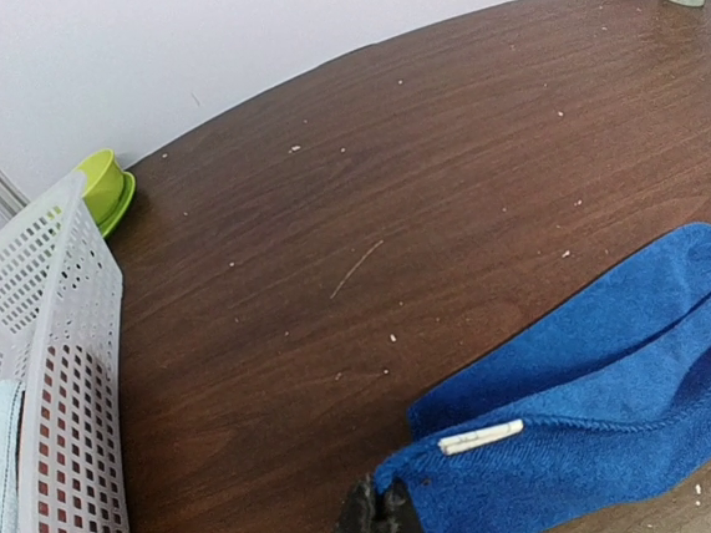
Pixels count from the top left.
estimated 3D distance, the surface at (155, 263) to the surface at (400, 420) (centimetres): 27
measured depth of the surface at (695, 158) (centimetres): 25
additional distance the surface at (274, 74) beyond the surface at (259, 333) (centimetres): 23
the surface at (400, 420) distance from lens (centimetres): 21
which farther the surface at (492, 375) or the surface at (433, 75): surface at (433, 75)
